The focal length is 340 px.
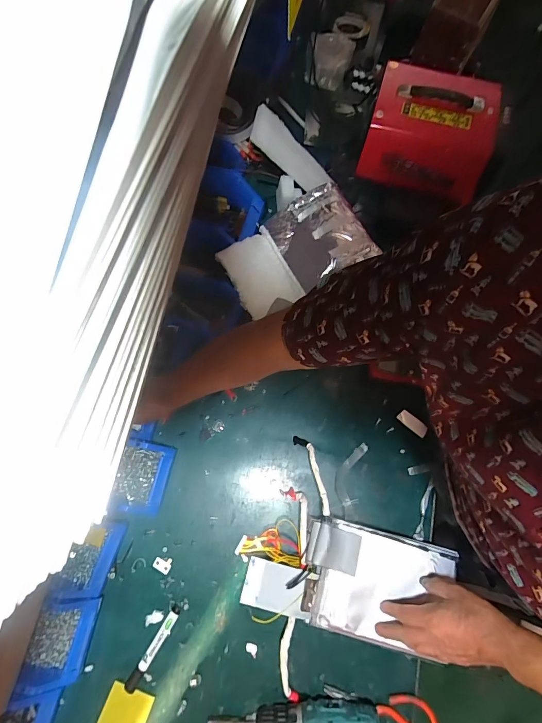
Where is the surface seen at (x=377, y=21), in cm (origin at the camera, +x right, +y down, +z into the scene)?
(36.4, -115.5, 116.9)

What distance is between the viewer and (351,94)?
101.4 centimetres

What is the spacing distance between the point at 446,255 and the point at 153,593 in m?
0.69

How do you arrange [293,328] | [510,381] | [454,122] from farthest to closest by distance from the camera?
1. [454,122]
2. [293,328]
3. [510,381]

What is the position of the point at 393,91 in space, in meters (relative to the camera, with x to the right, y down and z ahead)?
(0.284, -0.624, 0.793)

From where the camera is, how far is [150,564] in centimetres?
61.2

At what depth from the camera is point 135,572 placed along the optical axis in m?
0.61

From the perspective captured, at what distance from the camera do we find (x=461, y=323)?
0.758 feet

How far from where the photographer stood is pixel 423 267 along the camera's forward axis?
0.800ft

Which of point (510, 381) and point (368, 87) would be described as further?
point (368, 87)

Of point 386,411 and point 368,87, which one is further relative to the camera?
point 368,87

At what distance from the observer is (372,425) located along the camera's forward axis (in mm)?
696

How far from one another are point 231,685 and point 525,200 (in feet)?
2.50

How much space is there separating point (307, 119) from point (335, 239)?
1.553ft

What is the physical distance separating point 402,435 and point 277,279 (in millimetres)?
411

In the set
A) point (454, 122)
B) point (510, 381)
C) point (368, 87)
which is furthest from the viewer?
point (368, 87)

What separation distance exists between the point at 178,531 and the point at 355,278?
55.8 cm

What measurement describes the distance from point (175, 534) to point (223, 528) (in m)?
0.09

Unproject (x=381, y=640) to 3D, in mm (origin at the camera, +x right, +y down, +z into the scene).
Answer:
(172, 434, 535)

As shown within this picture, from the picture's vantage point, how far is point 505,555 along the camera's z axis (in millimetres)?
364

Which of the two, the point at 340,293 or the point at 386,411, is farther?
the point at 386,411

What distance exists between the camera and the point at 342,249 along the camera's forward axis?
2.332 feet

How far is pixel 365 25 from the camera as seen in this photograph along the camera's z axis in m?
1.14
